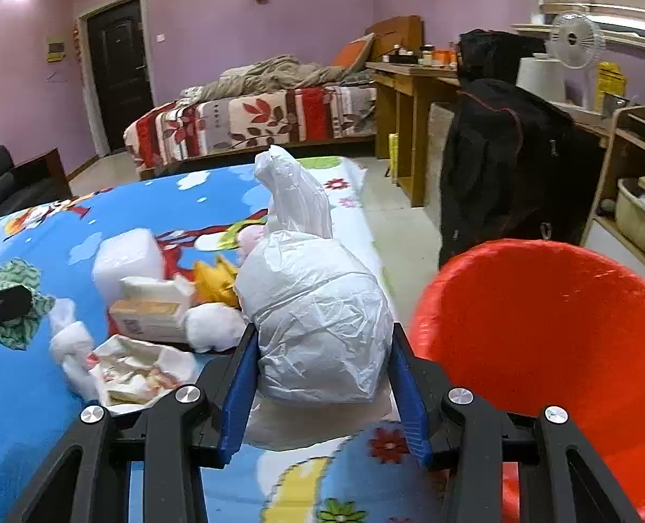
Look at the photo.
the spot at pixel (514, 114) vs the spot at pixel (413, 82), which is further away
The spot at pixel (413, 82).
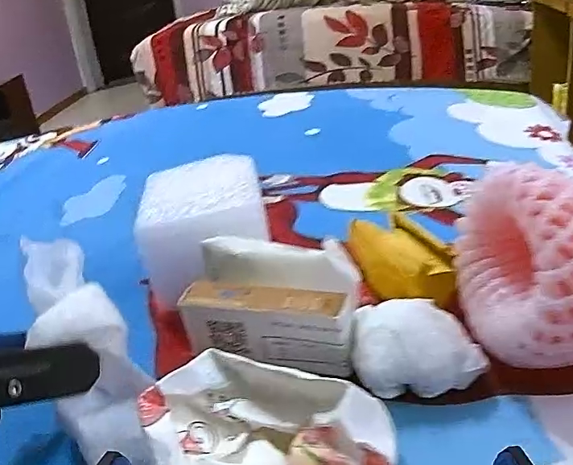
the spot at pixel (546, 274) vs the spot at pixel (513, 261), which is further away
The spot at pixel (513, 261).
